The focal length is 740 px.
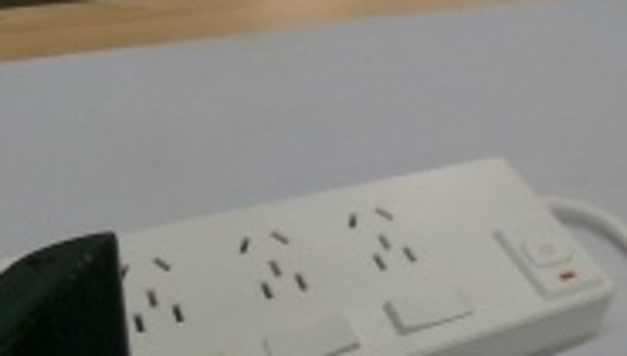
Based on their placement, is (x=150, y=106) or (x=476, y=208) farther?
(x=150, y=106)

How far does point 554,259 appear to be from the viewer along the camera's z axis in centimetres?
27.6

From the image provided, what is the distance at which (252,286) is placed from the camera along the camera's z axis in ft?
0.843

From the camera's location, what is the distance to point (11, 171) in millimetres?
329

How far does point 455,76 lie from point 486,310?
0.642ft

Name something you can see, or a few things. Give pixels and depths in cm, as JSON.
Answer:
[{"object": "strip", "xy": [357, 306], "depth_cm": 25.3}]

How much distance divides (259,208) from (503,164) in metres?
0.112

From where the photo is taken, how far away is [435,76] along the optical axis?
418mm

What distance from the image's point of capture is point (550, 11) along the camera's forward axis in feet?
1.619

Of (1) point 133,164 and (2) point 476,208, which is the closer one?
(2) point 476,208

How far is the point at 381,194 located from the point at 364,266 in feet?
0.137

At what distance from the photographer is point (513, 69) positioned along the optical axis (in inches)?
16.97

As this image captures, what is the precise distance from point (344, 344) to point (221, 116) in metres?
0.167

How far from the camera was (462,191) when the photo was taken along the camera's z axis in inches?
12.05

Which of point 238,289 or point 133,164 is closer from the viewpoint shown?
point 238,289

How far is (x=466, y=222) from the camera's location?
291mm

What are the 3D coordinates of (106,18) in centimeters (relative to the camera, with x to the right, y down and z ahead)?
(-12.7, -9.8, 47.1)

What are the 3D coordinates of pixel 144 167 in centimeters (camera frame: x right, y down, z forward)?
(-7.5, -0.4, 33.8)
